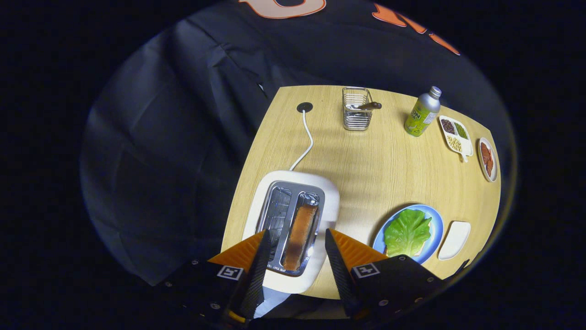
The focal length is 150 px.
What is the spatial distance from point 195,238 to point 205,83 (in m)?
0.828

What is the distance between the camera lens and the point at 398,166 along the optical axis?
0.330m

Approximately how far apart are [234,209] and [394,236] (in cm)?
43.8

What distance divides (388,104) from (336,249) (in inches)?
20.44

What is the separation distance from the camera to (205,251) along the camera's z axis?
1.789 feet

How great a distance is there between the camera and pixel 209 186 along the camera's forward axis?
2.061ft

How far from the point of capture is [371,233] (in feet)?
0.977

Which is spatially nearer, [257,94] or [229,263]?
[229,263]

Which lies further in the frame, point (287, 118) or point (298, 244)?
point (287, 118)

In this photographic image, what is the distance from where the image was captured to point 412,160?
12.63 inches

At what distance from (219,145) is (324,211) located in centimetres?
68.1

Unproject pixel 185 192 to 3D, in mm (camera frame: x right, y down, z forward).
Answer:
(-477, 104, 504)

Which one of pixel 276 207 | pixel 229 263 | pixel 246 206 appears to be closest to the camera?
pixel 229 263

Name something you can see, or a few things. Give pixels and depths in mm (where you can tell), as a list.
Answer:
- small plate (488,159)
- white cable (311,143)
- metal bottle (423,113)
- white toaster (329,201): 189 mm
- blue plate (437,224)
- leafy greens (407,231): 241 mm

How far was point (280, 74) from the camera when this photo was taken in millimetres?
651

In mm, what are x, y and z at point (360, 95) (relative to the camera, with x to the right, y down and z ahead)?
(168, -231, 328)

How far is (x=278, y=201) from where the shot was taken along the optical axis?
219mm

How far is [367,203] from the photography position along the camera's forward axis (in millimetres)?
326
